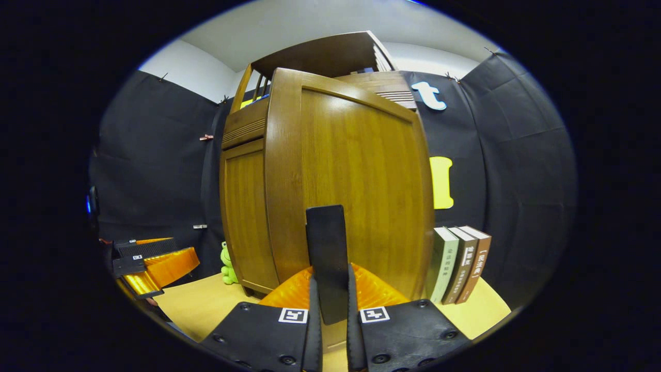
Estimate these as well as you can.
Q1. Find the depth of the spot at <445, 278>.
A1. It's roughly 334 millimeters from the lens.

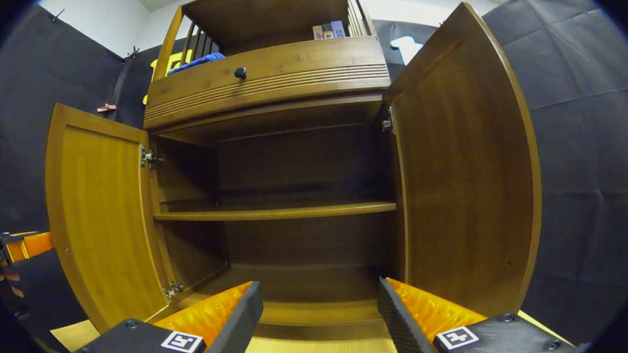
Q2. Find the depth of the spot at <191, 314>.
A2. It's roughly 91 millimeters from the lens.

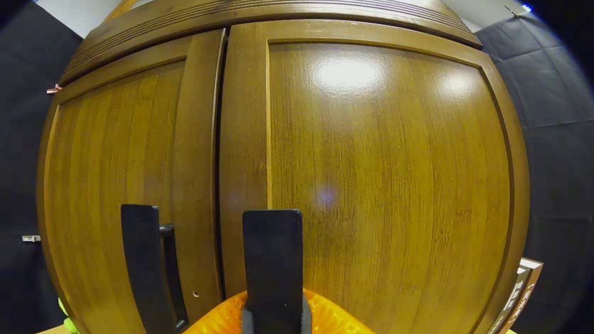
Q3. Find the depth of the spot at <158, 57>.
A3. It's roughly 170 millimeters from the lens.

